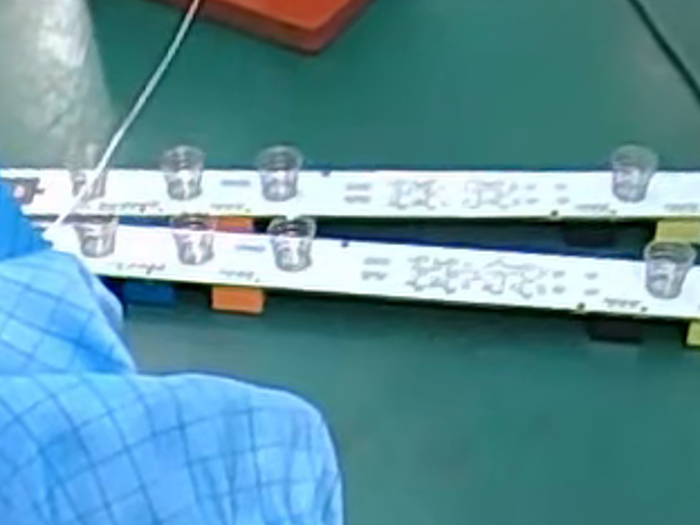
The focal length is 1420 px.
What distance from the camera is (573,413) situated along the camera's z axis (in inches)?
12.98

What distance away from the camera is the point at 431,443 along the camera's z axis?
12.71 inches

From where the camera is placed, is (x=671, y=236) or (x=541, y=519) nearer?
(x=541, y=519)

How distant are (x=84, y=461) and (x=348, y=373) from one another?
0.484 feet

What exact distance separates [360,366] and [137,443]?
0.480 ft

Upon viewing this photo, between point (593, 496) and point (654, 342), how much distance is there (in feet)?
0.15

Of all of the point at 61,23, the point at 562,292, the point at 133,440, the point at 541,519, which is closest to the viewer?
the point at 133,440

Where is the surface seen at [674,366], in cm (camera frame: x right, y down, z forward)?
(7.8, 2.5, 34.2)

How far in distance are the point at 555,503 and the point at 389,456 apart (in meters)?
0.04

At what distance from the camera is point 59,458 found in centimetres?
18.6

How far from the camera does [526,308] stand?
1.133 feet

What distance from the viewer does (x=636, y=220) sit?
364mm

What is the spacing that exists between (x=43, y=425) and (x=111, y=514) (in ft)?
0.05

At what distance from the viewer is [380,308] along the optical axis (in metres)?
0.34

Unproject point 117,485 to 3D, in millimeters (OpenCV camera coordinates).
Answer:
(-31, 30, 188)

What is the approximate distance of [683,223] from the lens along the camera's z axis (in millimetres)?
365

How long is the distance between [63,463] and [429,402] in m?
0.15

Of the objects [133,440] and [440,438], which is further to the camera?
[440,438]

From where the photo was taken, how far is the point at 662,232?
0.36 m

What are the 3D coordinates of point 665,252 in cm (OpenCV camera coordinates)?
(7.9, -0.2, 35.7)

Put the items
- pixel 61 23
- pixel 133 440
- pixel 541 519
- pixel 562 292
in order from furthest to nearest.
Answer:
1. pixel 61 23
2. pixel 562 292
3. pixel 541 519
4. pixel 133 440

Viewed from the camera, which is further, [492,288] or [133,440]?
[492,288]

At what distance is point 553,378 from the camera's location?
1.099ft
